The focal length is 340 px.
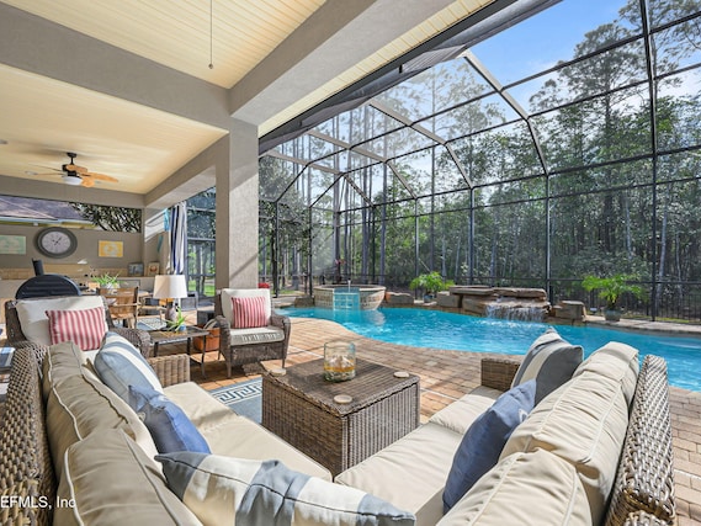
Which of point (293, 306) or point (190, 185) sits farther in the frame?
point (293, 306)

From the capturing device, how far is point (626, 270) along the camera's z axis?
8.00 metres

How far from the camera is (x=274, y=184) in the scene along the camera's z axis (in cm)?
1041

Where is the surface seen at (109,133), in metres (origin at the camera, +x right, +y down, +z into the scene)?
(-3.32, -1.77, 4.48)

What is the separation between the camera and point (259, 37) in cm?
326

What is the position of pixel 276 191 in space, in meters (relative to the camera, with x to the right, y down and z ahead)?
(-2.36, -2.25, 10.60)

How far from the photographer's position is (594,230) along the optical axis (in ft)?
27.9

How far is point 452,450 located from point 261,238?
10204mm

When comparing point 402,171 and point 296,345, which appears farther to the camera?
point 402,171

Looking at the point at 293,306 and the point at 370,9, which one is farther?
the point at 293,306

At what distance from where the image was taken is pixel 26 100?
3469mm

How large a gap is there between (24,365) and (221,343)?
2074 mm

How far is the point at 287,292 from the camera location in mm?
11411

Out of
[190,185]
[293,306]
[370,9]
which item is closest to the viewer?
[370,9]

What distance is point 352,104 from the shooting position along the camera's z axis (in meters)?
5.56

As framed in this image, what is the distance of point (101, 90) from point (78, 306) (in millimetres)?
2155

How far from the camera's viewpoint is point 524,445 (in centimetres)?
82

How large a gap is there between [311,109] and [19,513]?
5.19 m

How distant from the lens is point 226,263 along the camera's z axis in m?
4.35

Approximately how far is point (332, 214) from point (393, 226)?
2379 millimetres

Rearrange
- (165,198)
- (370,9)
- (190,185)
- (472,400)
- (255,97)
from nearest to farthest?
(472,400), (370,9), (255,97), (190,185), (165,198)

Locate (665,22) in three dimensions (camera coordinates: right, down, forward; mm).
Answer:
(4729, -3616, 5359)

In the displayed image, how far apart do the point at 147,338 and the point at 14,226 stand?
7.45 metres
